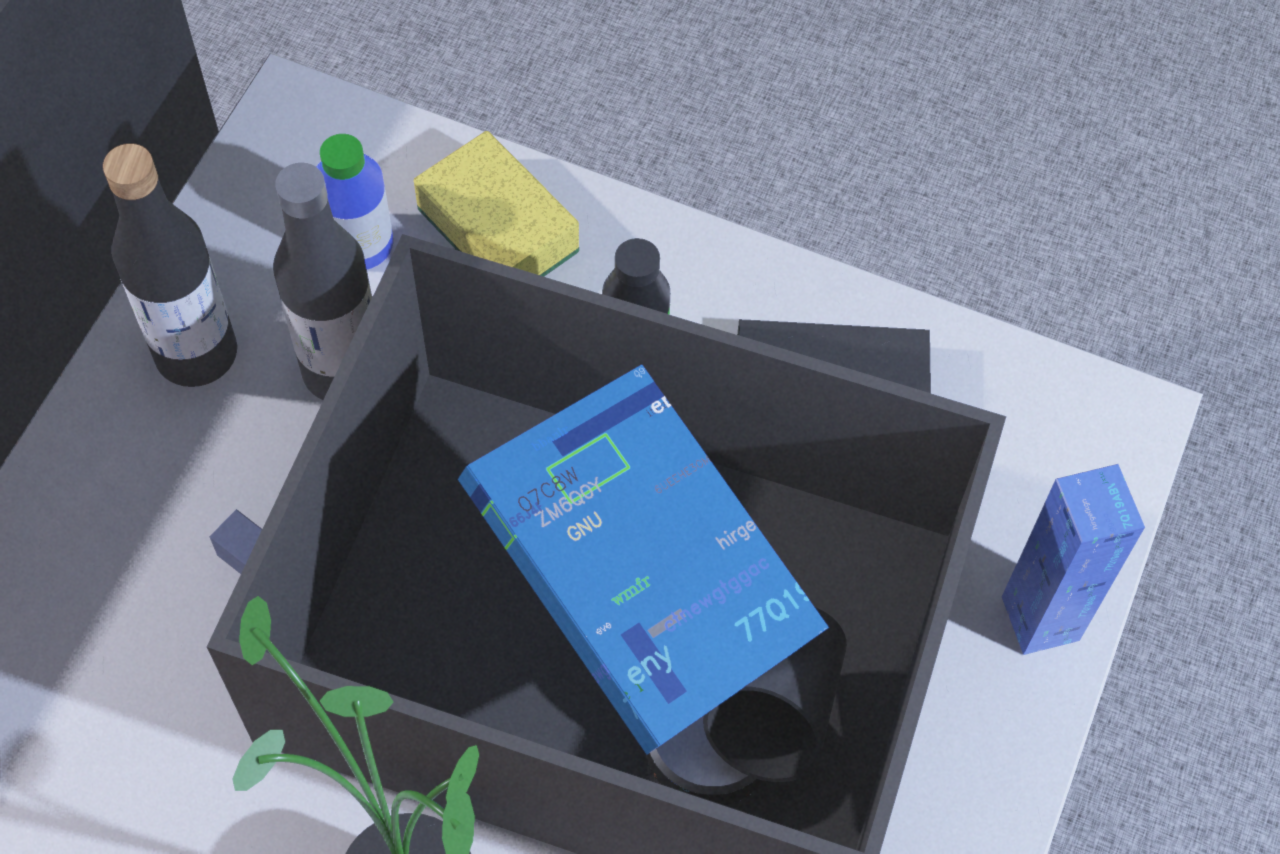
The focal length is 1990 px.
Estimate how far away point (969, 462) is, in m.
1.274
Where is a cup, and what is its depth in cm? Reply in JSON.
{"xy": [772, 724], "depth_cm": 126.3}
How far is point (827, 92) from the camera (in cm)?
262.4
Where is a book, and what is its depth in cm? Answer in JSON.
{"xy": [642, 556], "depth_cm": 118.4}
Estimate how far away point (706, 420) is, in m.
1.343
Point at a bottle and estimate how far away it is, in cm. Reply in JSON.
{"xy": [317, 277], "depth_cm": 127.9}
